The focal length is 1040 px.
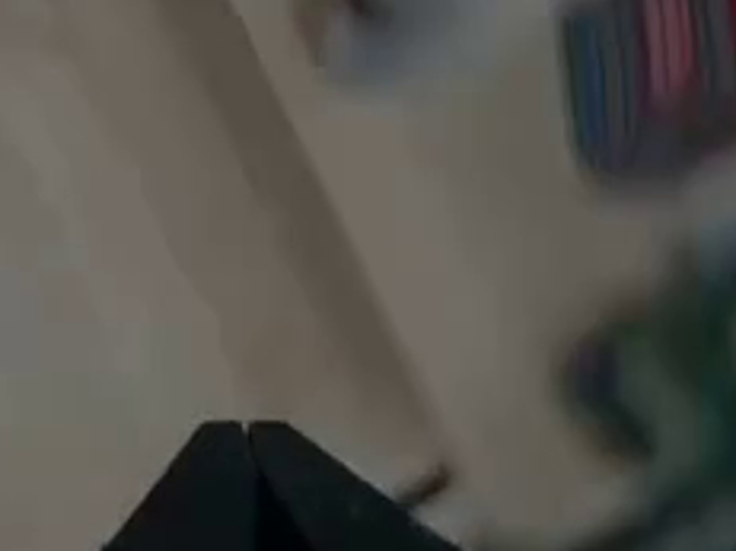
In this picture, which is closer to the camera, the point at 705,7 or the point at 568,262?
the point at 705,7

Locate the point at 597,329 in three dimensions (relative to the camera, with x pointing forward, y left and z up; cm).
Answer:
(33.0, -6.6, -1.6)

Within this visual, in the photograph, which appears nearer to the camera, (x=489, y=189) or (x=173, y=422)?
(x=489, y=189)

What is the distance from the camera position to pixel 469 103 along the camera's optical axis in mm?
330

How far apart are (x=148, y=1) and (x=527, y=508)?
0.28 meters

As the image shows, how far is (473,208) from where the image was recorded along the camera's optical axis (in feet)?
1.06

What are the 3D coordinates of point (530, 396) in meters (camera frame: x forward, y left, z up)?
(0.317, -0.045, -0.035)

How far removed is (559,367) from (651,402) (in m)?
0.03

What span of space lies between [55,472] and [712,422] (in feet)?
0.77

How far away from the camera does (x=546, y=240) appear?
33.0cm

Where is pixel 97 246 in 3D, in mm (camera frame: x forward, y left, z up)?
(422, 114, 12)

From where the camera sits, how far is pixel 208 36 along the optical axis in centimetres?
46.3

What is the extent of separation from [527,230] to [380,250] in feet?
0.16

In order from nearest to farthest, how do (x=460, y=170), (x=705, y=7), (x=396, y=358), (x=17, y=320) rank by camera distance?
1. (x=705, y=7)
2. (x=460, y=170)
3. (x=17, y=320)
4. (x=396, y=358)

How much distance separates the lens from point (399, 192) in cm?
31.5

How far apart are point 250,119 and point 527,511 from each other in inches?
8.94

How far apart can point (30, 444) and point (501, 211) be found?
205 millimetres

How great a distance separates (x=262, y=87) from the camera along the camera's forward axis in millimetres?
468

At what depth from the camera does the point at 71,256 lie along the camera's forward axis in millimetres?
417

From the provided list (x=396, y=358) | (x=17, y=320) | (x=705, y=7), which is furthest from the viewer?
(x=396, y=358)

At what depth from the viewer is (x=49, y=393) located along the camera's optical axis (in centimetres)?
40.2

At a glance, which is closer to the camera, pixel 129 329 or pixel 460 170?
pixel 460 170

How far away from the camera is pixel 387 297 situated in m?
0.31
